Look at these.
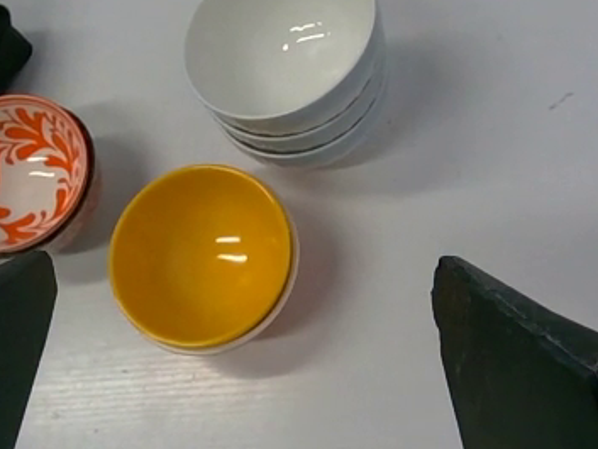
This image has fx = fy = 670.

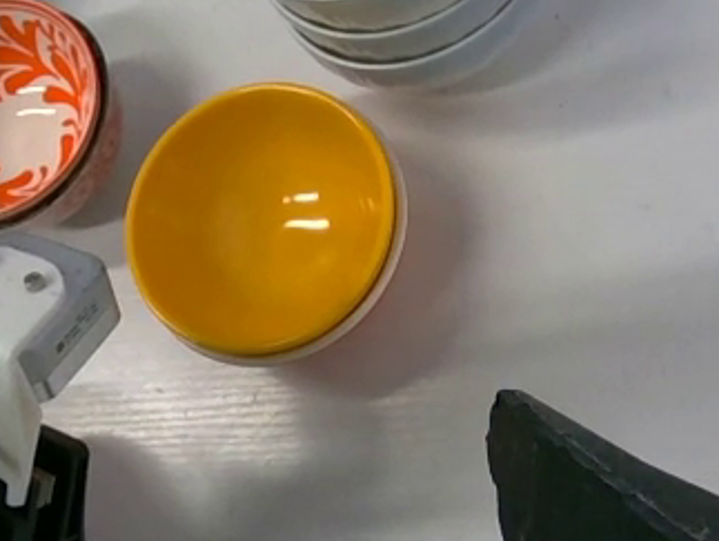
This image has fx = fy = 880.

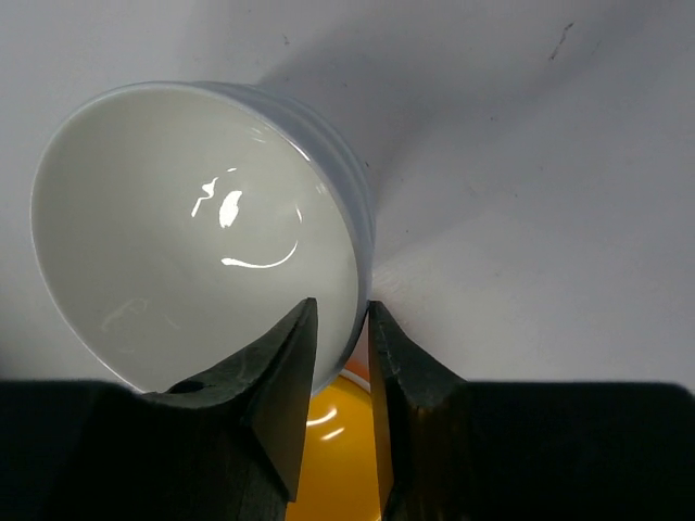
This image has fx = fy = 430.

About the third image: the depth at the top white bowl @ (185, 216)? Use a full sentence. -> The distance from the camera to the top white bowl @ (185, 216) is 7.2 inches.
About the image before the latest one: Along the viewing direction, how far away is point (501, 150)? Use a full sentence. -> In camera coordinates, point (501, 150) has a depth of 15.5 inches.
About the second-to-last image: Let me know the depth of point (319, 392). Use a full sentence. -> The z-distance from the camera to point (319, 392) is 15.2 inches.
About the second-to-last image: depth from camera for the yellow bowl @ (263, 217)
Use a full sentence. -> In camera coordinates, the yellow bowl @ (263, 217) has a depth of 15.0 inches.
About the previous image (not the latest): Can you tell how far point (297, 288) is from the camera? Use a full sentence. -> The image puts point (297, 288) at a depth of 14.6 inches.
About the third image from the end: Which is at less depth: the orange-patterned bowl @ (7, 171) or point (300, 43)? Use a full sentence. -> Depth-wise, of the orange-patterned bowl @ (7, 171) and point (300, 43), the nearer is point (300, 43).
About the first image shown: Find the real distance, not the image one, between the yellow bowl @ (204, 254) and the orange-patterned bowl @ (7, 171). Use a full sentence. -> Taking depth into account, the yellow bowl @ (204, 254) and the orange-patterned bowl @ (7, 171) are 6.7 inches apart.
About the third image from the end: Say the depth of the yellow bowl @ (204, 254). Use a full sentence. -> From where the picture was taken, the yellow bowl @ (204, 254) is about 16.8 inches away.
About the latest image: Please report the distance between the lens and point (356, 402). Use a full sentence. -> Measured from the camera, point (356, 402) is 9.1 inches away.
